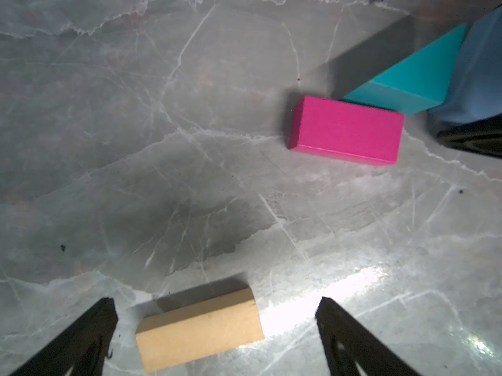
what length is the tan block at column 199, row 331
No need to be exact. 0.08 metres
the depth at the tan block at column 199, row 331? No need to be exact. 0.13 metres
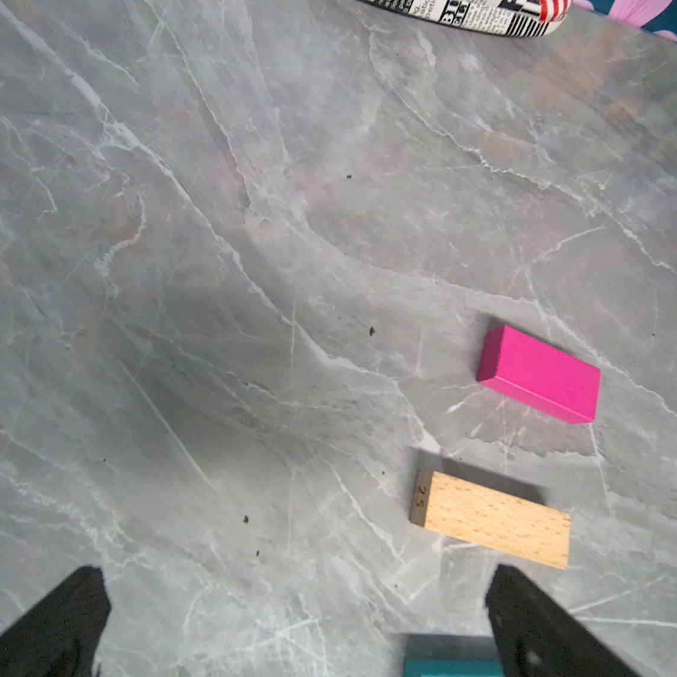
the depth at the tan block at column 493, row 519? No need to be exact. 0.19 metres
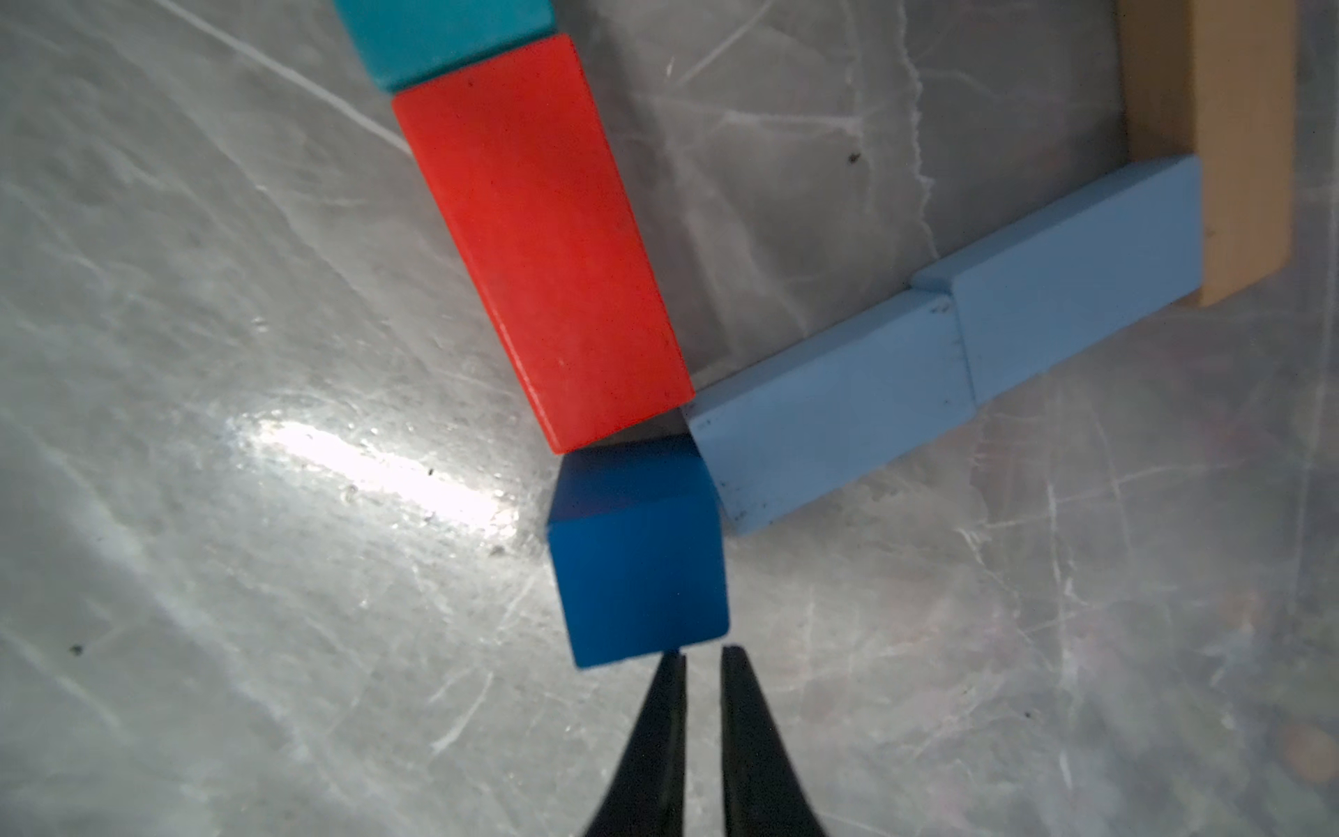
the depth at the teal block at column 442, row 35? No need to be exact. 0.07 metres
